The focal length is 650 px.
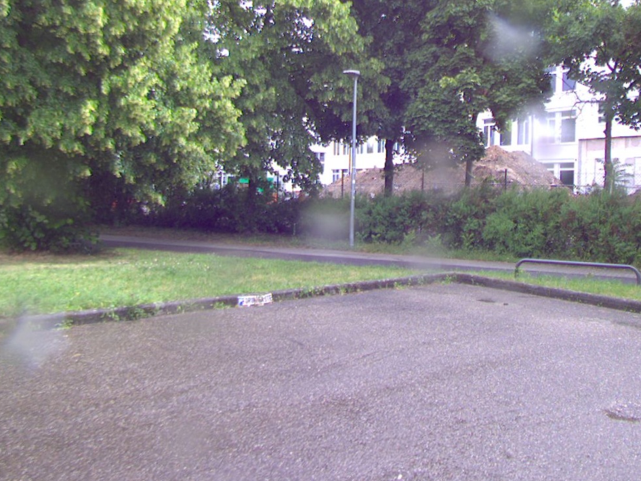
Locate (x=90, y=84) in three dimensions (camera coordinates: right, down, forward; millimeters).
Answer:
(-4224, -2762, 12048)

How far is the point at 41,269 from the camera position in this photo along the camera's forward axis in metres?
11.4

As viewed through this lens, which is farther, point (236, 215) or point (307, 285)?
point (236, 215)

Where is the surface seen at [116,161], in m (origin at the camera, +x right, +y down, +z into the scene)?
(-3.88, -1.46, 12.52)

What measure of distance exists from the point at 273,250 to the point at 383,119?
20.1 feet

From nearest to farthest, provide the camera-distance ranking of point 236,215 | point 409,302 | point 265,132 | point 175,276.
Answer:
point 409,302
point 175,276
point 265,132
point 236,215

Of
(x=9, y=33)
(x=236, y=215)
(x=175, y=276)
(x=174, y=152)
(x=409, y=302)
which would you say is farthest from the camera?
(x=236, y=215)

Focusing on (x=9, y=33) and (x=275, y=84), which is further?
(x=275, y=84)

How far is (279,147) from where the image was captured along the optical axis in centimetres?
1862

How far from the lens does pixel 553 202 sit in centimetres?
1522

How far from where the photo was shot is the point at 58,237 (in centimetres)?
1380

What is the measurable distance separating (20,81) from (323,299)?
8.73 m

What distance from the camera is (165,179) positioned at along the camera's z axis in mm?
15004

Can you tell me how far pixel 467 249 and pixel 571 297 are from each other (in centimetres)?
657

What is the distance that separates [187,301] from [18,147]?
6540mm

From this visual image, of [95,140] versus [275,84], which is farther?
[275,84]

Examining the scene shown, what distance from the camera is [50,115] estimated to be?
38.2ft

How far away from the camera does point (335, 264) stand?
12896mm

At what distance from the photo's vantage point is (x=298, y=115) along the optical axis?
19.5 metres

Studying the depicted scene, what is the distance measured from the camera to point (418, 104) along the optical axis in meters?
17.1

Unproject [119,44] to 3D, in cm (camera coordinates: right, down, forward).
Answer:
(-369, -348, 1196)

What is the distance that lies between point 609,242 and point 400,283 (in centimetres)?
657

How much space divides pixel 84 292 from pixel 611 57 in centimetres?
1528
